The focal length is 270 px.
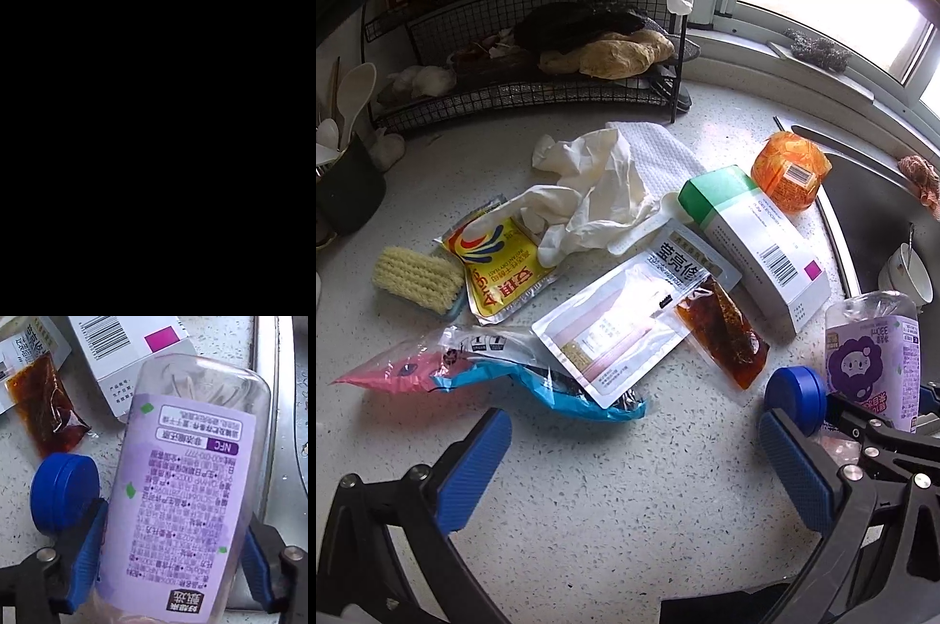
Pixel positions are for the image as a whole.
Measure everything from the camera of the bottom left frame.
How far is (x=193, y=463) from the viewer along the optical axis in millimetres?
82

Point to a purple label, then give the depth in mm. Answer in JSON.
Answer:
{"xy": [185, 485], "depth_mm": 82}

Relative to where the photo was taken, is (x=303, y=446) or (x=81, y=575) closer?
(x=81, y=575)

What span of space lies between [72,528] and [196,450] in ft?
0.176

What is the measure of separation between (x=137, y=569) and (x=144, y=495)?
25mm

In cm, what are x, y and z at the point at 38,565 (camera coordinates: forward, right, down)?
(7.5, -3.7, 3.1)

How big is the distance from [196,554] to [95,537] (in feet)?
0.126

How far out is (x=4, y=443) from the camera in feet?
0.528

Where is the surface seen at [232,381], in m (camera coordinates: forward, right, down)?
(0.083, 0.026, -0.030)

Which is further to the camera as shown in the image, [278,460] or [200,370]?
[278,460]

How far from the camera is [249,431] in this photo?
0.082 m

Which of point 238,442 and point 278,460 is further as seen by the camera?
point 278,460

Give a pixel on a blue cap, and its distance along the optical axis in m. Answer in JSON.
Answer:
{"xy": [64, 492], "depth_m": 0.109}

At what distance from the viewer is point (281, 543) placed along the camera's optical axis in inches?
3.38

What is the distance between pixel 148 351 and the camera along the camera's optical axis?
131mm

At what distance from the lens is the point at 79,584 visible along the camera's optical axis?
0.256ft

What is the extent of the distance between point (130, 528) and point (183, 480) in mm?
23

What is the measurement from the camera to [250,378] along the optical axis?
3.28 inches

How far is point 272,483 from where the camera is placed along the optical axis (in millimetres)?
141
